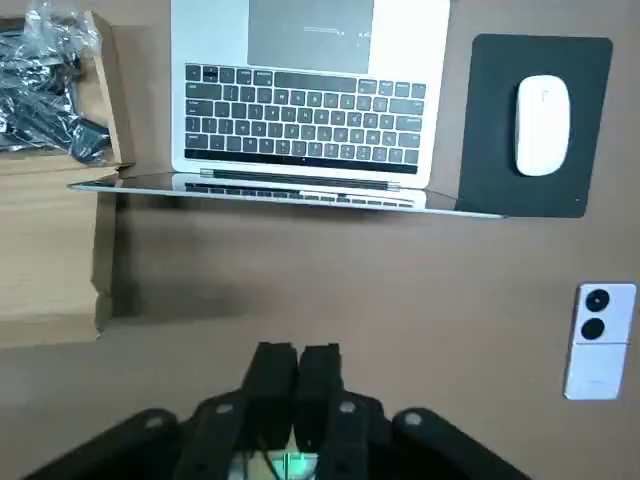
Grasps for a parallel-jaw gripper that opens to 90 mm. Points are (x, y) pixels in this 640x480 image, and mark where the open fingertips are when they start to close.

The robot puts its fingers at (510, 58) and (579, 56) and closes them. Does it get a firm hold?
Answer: No

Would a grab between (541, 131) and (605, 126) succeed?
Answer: No

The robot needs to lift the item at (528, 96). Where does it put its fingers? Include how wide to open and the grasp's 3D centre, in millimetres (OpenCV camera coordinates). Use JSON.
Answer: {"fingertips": [[500, 124], [571, 143]], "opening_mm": 90, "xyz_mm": [250, -129, 451]}

